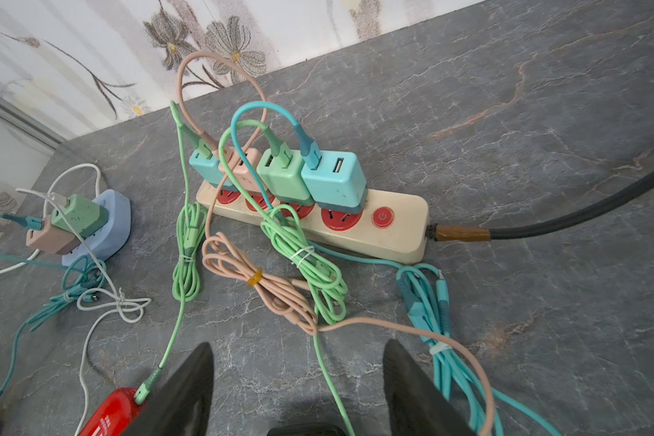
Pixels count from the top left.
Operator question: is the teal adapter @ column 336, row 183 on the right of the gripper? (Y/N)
Y
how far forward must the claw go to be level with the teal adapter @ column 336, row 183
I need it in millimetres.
roughly 112 millimetres
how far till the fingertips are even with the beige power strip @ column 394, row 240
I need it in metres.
roughly 0.107 metres
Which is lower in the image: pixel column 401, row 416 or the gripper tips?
pixel column 401, row 416
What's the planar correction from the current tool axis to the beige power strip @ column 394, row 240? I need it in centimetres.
right: 7.4 centimetres; down: 2.3 centimetres
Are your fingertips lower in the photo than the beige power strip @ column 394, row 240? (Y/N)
Y
